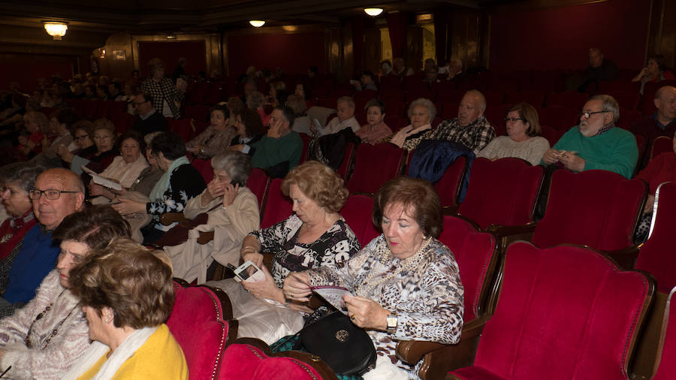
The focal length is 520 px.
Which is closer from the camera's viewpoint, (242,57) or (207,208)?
(207,208)

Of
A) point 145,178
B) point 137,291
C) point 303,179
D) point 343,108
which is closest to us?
point 137,291

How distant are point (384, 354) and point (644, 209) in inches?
73.2

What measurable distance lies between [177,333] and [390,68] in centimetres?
1015

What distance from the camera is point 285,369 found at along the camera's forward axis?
3.87 ft

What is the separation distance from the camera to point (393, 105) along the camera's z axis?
752cm

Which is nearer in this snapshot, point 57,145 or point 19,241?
point 19,241

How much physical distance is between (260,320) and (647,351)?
61.6 inches

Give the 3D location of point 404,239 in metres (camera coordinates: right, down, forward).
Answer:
(0.25, 0.18, 1.94)

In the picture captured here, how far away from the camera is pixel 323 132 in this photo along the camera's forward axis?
5.38 metres

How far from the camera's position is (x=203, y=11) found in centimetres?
1452

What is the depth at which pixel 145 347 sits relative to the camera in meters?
1.40

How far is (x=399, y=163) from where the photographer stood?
3955 millimetres

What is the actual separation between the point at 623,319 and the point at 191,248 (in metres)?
2.22

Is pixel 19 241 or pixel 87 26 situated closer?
pixel 19 241

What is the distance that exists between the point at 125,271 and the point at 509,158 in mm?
2538

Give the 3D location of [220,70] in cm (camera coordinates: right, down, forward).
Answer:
(-389, -396, 1728)

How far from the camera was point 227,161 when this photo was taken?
3117mm

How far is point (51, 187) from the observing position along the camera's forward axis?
2.54 m

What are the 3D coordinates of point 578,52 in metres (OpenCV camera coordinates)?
(4.80, -2.75, 10.42)

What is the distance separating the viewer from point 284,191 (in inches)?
103

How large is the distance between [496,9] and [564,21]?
58.9 inches

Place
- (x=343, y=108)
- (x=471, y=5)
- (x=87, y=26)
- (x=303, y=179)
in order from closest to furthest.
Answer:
(x=303, y=179), (x=343, y=108), (x=471, y=5), (x=87, y=26)
